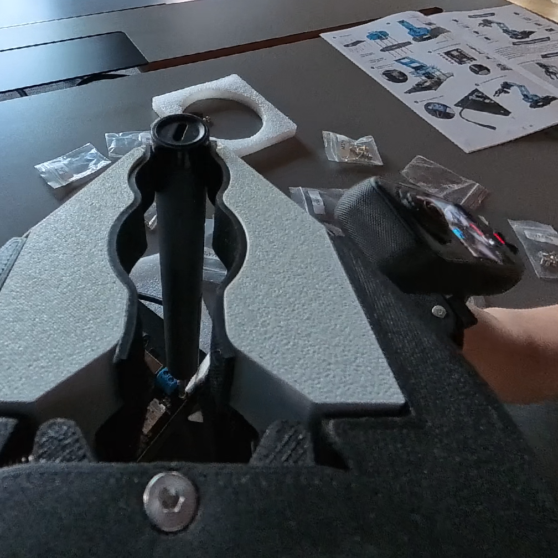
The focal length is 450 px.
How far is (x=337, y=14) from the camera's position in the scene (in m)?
0.69

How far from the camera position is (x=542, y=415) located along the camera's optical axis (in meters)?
0.36

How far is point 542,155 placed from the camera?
0.55m

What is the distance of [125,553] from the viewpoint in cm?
5.0

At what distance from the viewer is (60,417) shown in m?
0.07

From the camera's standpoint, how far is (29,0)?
4.084ft

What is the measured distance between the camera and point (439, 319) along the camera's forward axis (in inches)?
9.35

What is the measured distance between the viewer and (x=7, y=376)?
0.06m

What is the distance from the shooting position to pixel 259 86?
52.7 cm

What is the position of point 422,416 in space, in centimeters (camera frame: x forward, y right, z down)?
(7.3, 1.8, 1.8)

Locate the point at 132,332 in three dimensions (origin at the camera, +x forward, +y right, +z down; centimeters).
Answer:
(7.4, -2.5, 0.8)

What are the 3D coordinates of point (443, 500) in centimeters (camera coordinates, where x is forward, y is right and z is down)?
(6.5, 1.8, 2.5)

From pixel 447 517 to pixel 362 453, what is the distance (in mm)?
10
